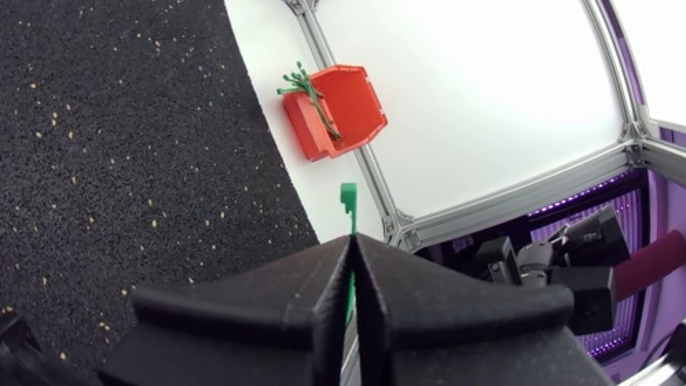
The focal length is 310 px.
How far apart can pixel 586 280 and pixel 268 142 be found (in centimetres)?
42.7

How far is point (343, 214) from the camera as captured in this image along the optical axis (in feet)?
2.072

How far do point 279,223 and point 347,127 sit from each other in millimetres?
359

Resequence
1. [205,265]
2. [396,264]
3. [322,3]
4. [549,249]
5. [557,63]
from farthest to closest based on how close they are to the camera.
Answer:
[322,3] → [557,63] → [205,265] → [549,249] → [396,264]

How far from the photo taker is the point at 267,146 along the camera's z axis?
44.6cm

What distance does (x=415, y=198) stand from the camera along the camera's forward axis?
84.3 centimetres

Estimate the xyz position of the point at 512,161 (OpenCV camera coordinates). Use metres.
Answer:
(0.441, -0.073, 0.727)

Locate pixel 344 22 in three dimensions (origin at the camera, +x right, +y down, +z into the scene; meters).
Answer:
(0.002, -0.452, 0.742)

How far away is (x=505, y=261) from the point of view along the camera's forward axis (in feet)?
0.586

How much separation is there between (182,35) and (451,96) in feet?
2.067

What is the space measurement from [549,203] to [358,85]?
1.900 feet

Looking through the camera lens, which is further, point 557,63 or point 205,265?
point 557,63

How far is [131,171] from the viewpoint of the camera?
235mm

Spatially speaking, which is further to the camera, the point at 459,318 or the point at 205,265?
the point at 205,265

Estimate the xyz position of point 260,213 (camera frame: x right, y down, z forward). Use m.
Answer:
(-0.105, 0.028, 0.390)

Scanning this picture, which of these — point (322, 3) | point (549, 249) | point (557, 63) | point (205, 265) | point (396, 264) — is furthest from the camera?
point (322, 3)

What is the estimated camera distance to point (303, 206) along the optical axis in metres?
0.488

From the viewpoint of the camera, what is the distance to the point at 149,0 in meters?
0.276

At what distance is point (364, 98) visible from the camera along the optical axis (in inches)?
26.44

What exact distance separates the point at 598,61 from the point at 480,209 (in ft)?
1.737

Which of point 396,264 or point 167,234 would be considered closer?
point 396,264

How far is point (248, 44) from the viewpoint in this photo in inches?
19.34

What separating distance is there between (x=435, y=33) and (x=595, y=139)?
528 millimetres
